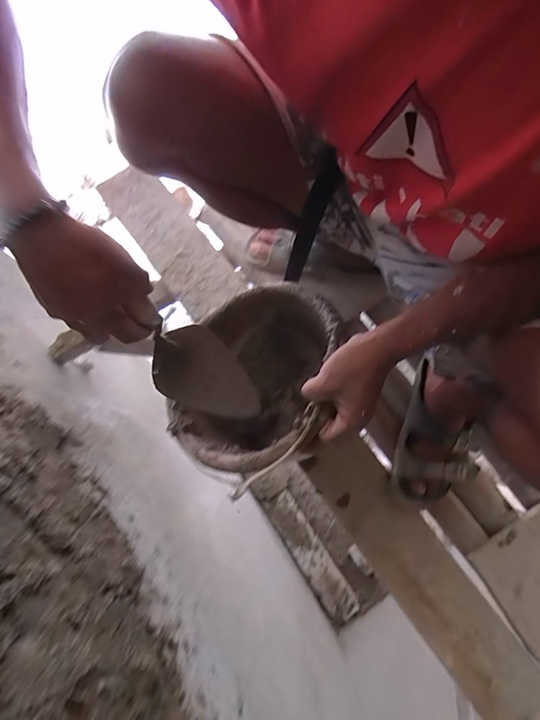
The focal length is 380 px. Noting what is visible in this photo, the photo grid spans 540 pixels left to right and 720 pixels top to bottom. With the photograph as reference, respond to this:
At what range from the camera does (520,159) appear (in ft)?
0.641

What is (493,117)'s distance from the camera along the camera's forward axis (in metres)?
0.187

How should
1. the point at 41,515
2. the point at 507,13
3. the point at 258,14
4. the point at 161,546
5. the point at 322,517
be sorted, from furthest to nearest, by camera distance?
the point at 322,517 → the point at 161,546 → the point at 41,515 → the point at 258,14 → the point at 507,13

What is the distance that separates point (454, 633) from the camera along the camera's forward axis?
23.15 inches

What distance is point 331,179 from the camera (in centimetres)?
40.8

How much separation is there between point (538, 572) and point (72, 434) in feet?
2.531

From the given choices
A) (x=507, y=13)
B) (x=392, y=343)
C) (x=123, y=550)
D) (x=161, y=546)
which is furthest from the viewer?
(x=161, y=546)

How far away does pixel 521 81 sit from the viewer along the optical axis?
0.170 m

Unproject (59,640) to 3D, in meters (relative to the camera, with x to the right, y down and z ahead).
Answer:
(-0.195, 0.259, 0.354)

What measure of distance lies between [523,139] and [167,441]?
119.4 centimetres

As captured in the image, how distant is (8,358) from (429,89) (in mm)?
619

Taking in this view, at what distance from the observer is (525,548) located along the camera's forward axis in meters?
0.599

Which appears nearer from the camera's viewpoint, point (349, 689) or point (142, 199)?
point (142, 199)

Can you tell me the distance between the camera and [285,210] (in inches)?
17.22

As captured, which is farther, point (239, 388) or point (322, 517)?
point (322, 517)

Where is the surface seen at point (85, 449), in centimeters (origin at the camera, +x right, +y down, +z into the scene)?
(-31.1, 15.1, 64.8)

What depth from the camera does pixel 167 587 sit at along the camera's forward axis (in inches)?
24.51

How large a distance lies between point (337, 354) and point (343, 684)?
2178mm

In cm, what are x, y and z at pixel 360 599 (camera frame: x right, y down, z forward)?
(58.2, 153.8, 245.7)

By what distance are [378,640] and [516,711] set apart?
1746 mm

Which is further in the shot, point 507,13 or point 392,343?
point 392,343

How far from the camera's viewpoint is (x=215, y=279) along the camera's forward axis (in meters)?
0.688

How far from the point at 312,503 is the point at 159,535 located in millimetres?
2021
